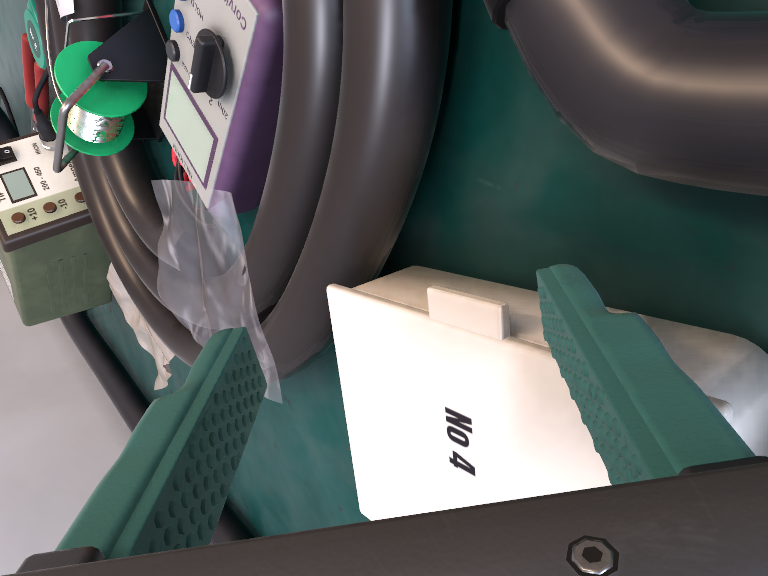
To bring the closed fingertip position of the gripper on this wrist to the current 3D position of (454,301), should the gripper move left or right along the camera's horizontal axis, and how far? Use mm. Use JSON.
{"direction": "right", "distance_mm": 18}

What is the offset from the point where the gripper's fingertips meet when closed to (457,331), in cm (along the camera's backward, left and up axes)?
(-2.1, -2.0, -0.2)

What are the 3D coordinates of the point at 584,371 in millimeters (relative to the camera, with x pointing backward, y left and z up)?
(-105, -37, -15)

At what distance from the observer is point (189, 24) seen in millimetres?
272

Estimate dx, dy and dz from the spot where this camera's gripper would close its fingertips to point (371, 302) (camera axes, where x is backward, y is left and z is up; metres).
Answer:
(-0.052, 0.007, 0.006)

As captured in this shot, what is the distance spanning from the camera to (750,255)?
14.7 centimetres

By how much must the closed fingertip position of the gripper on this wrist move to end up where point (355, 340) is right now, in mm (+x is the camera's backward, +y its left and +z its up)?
(-68, 14, -9)

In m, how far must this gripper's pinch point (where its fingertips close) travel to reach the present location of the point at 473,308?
0.028

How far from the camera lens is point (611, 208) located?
0.566ft

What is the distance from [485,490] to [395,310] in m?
0.066

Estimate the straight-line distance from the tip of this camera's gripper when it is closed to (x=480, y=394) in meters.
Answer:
0.041

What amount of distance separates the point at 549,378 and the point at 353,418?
0.360ft

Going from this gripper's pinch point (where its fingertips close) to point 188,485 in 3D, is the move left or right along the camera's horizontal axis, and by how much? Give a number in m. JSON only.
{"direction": "left", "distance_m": 0.040}

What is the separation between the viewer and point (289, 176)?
24.2cm

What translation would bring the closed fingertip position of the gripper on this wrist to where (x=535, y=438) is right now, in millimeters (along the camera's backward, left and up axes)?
(-9, -40, -32)

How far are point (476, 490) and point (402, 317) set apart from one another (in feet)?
0.206

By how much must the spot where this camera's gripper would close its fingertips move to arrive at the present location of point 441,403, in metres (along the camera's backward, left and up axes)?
(-0.038, -0.016, -0.027)

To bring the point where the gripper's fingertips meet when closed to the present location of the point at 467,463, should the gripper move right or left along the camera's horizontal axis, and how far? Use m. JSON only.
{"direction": "right", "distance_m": 0.025}

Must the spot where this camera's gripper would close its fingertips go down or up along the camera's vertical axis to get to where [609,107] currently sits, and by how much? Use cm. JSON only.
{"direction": "up", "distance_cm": 5.1}

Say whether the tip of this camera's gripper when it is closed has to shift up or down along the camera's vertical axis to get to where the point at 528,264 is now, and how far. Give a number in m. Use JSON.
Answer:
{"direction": "up", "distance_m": 0.020}
